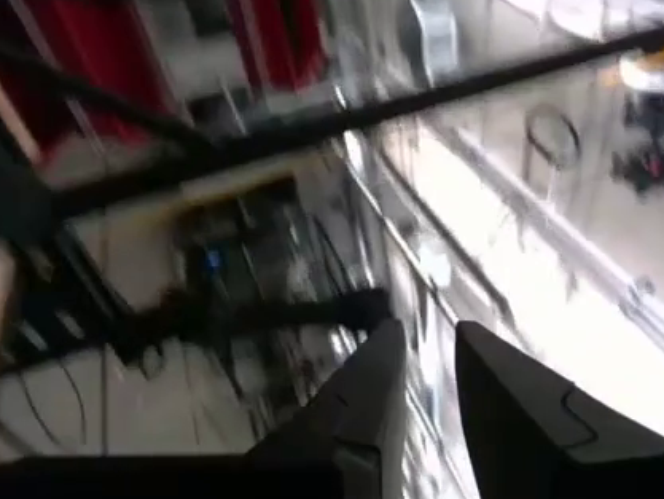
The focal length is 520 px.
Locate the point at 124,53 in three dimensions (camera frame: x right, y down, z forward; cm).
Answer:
(-82.0, -78.3, 215.2)

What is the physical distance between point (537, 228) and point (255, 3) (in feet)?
8.11

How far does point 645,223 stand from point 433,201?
6.879 ft

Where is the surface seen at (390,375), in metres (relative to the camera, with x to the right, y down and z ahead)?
(0.009, 0.019, 0.077)

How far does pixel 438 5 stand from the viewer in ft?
12.50

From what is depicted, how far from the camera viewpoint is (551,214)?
3.44 m

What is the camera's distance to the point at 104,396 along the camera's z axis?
299.9cm

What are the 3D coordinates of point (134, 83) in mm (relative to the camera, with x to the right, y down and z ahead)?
(-806, -682, 2215)

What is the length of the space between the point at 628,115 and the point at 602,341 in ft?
5.11

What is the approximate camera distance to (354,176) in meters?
5.47

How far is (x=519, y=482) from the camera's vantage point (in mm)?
66

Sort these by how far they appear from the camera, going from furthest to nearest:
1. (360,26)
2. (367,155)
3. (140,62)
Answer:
(367,155), (360,26), (140,62)

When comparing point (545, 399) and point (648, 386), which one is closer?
point (545, 399)

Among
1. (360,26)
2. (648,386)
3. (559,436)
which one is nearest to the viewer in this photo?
(559,436)

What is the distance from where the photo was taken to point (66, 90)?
0.58 meters

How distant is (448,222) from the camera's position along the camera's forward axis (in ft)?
14.96

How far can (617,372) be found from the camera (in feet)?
10.76

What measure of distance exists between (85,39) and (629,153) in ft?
8.71

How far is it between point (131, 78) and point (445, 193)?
2.91 m

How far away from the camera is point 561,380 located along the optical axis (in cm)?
7.3

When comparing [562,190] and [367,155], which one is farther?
[367,155]

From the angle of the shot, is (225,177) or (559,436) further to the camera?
(225,177)

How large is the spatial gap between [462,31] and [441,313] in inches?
99.12
